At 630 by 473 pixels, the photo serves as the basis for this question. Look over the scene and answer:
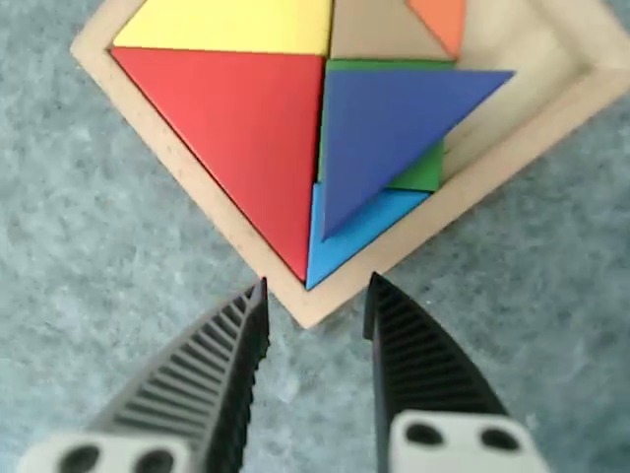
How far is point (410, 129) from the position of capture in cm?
11.7

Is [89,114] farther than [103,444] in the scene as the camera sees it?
Yes

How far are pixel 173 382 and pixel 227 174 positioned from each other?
6.5 centimetres

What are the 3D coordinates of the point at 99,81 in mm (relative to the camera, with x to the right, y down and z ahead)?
(-60, -43, 131)

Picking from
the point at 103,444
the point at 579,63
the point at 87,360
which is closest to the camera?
the point at 103,444

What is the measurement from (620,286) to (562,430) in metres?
0.05

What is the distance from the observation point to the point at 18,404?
169 millimetres

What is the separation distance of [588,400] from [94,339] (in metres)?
0.16

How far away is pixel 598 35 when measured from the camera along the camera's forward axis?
11.1cm

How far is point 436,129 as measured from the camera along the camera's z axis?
0.380 ft

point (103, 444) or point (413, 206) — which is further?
point (413, 206)

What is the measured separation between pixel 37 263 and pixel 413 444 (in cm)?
13.5

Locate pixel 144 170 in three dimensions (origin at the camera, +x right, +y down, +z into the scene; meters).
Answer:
(-0.050, -0.019, 0.139)

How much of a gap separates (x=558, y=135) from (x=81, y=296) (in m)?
0.15

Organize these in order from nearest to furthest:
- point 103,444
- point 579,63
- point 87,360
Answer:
point 103,444
point 579,63
point 87,360

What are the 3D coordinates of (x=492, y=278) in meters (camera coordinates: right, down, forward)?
(0.055, 0.014, 0.132)

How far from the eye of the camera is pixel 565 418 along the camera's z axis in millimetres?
138

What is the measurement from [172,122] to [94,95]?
27 millimetres

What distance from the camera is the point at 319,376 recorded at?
148 millimetres

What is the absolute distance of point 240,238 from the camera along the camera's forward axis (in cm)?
13.7

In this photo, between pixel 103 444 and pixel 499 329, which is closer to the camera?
pixel 103 444

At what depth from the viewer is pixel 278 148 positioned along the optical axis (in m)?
0.13

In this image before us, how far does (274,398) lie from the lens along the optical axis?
152mm
